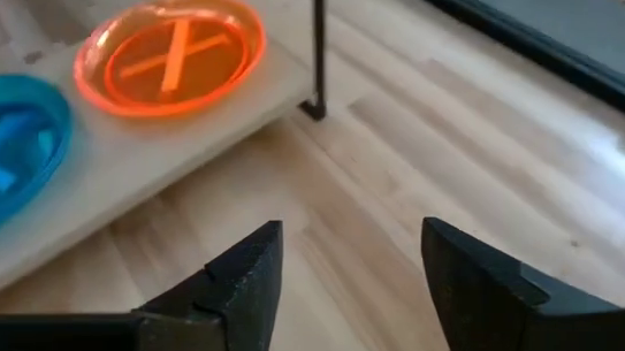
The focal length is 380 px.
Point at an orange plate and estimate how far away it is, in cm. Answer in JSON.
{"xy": [167, 56], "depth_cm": 32.8}
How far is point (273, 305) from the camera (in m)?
0.091
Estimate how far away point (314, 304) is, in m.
0.251
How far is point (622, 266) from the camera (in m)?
0.257
